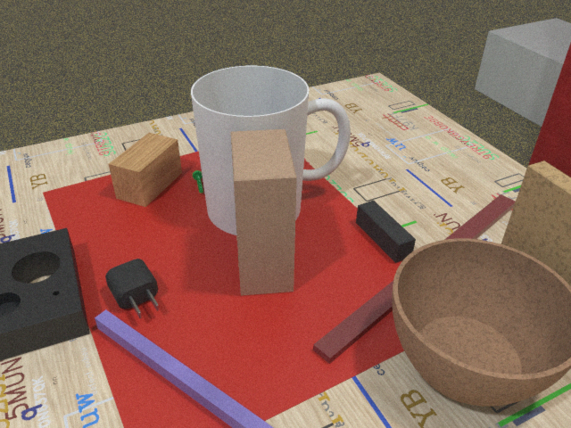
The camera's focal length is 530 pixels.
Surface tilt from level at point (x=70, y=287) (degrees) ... 0
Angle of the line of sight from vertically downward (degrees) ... 52
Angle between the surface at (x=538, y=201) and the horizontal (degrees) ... 90
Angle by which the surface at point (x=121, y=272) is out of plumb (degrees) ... 89
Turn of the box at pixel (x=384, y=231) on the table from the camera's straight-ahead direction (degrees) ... 28
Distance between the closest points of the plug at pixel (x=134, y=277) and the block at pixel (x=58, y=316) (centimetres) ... 1.8
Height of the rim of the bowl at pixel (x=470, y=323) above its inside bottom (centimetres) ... 5.4
